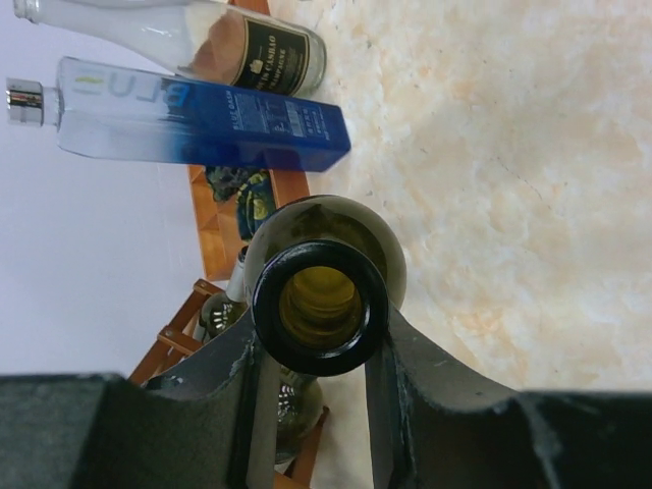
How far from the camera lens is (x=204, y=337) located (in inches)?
22.51

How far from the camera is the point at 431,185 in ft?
1.316

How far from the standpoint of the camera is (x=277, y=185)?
0.527m

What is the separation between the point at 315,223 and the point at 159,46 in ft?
1.127

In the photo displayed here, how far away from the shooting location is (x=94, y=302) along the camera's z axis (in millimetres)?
638

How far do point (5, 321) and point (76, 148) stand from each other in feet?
1.150

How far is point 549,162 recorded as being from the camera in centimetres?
31.6

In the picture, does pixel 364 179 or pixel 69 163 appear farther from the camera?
pixel 69 163

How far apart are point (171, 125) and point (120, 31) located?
11.9 centimetres

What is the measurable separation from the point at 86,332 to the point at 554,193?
614 millimetres

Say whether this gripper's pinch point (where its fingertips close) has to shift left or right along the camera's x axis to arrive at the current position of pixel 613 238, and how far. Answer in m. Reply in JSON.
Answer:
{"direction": "right", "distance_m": 0.188}

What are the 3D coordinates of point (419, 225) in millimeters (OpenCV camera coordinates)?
(88, -18, 415)

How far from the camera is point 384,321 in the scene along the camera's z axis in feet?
0.356

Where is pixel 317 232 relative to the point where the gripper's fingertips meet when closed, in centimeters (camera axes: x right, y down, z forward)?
(-0.2, -2.4, 1.8)

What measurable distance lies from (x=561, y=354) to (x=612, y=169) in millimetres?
132

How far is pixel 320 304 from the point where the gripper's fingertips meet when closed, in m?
0.027

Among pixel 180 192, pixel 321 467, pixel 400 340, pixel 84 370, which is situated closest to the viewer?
pixel 400 340

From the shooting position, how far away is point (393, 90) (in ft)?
1.419

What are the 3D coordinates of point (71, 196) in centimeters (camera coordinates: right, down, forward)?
(-38.1, -7.3, 65.3)

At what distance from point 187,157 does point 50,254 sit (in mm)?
348

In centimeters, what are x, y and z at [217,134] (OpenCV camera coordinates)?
(-9.7, -9.8, 39.3)

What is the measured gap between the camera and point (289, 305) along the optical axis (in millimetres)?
116

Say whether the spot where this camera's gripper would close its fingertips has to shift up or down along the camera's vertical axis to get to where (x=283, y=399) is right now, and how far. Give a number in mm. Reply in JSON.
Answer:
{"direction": "down", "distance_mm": 135}

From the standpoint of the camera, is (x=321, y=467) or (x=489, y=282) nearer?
(x=489, y=282)

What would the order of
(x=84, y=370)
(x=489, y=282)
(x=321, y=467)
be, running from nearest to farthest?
(x=489, y=282), (x=321, y=467), (x=84, y=370)

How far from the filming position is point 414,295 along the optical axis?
424 mm

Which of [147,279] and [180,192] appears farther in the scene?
[180,192]
